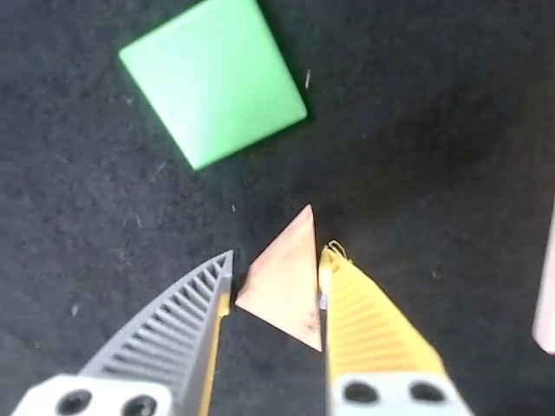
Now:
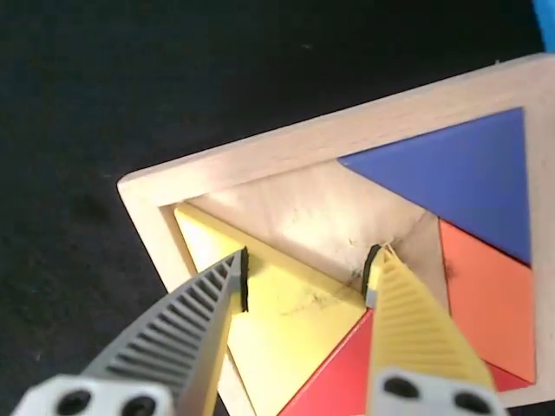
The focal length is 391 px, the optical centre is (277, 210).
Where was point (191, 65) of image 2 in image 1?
out of view
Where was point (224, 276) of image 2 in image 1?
on the gripper
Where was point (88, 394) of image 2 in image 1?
on the gripper
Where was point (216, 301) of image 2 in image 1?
on the gripper
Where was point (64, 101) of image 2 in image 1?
out of view
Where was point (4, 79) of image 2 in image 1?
out of view
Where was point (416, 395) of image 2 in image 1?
on the gripper
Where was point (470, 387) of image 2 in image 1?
on the gripper
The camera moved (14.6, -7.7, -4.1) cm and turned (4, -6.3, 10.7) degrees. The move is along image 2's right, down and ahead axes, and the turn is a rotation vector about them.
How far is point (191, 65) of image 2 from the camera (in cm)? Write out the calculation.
Same point in image 1: out of view, so can't triangulate
Depth by eye: about 12.4 cm
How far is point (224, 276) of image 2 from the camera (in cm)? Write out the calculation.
Same point in image 1: it moves with the camera, so can't triangulate
Depth by eye: about 11.9 cm
